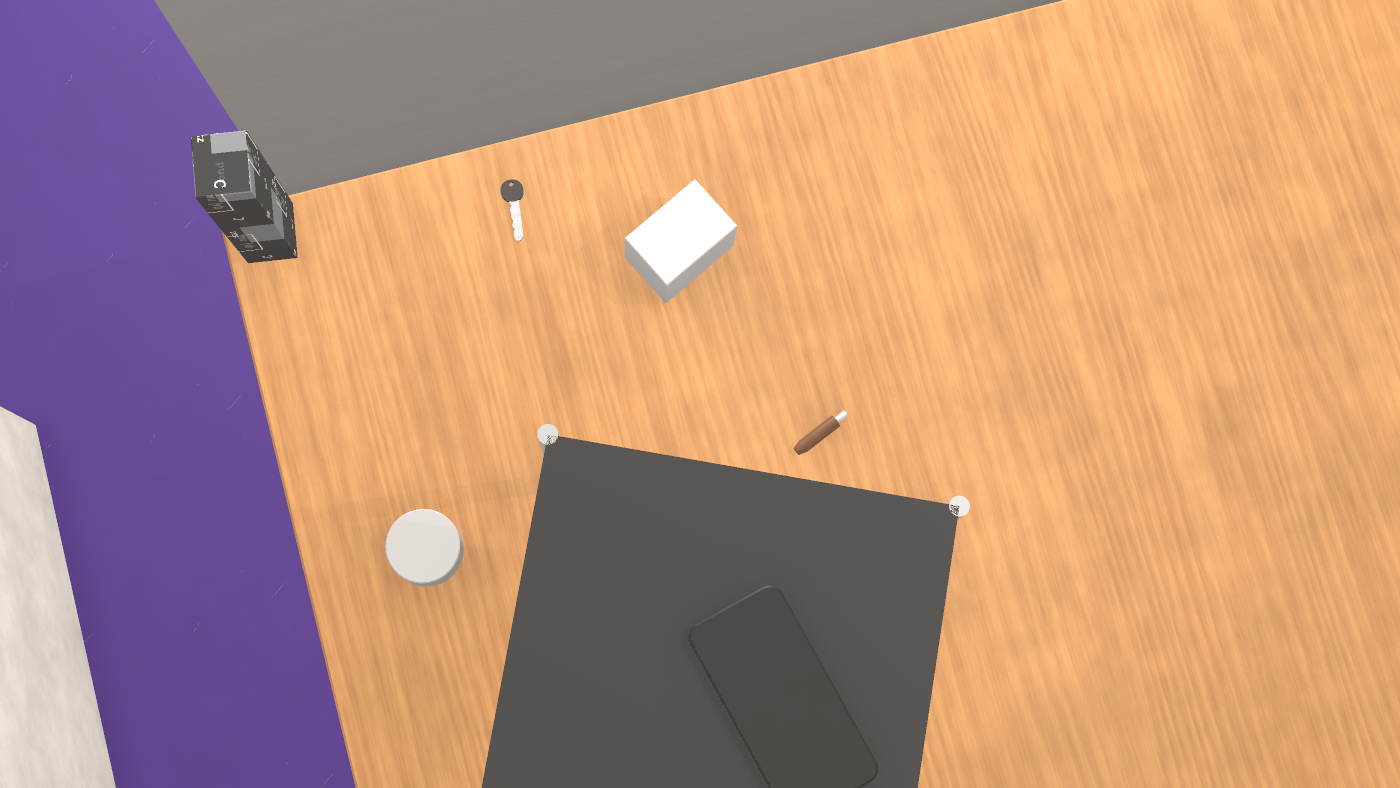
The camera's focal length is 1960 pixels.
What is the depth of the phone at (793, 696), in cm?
129.4
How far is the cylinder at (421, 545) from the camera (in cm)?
153.3
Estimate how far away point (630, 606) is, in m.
1.304
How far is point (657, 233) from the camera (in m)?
1.536
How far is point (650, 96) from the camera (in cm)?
222.5
